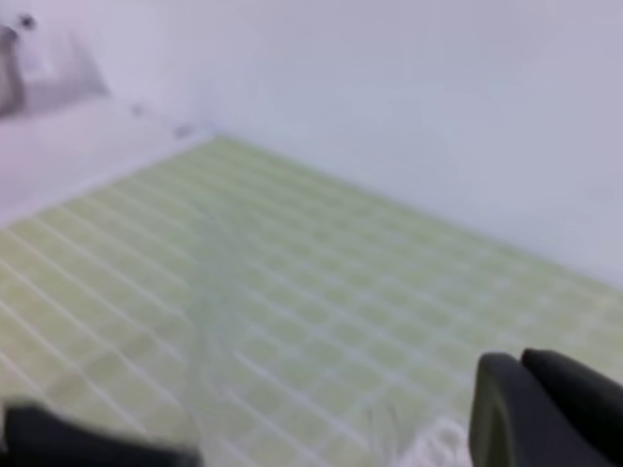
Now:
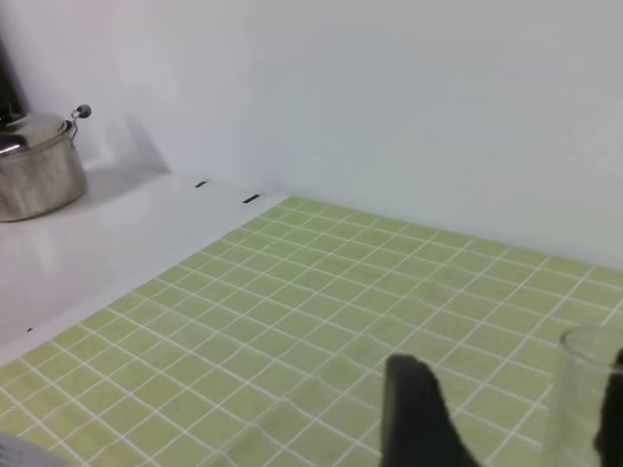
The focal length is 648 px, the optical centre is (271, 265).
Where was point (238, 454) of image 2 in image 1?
[129, 350]
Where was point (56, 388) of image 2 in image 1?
out of view
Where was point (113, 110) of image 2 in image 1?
[59, 25]
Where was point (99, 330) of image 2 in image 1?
[22, 236]
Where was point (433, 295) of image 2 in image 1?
[320, 237]
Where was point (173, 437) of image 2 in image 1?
[76, 332]
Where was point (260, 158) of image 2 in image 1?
[193, 93]
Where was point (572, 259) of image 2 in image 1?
[441, 219]
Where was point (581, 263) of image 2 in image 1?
[447, 223]
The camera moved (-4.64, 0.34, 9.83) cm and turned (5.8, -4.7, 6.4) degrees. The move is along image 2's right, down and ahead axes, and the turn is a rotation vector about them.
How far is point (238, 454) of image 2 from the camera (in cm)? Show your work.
Match in image 1: (129, 350)
Lens distortion: small
Without the rotation = (129, 350) rotated by (-5.8, 4.7, -6.4) degrees = (196, 429)
Disparity in x = 196 − 238 = -42 px
Pixels from centre = 196 − 271 = -75 px
Depth = (focal length × move right − pixels from centre × move ahead) ÷ disparity = (648 × (-4.64) − (-75) × 9.83) ÷ (-42) = (-3006.72 − (-737.25)) ÷ (-42) = -2269.47 ÷ (-42) = 54.0 cm
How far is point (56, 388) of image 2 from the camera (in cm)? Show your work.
Match in image 1: out of view, so can't triangulate
Depth by eye ≈ 67.7 cm
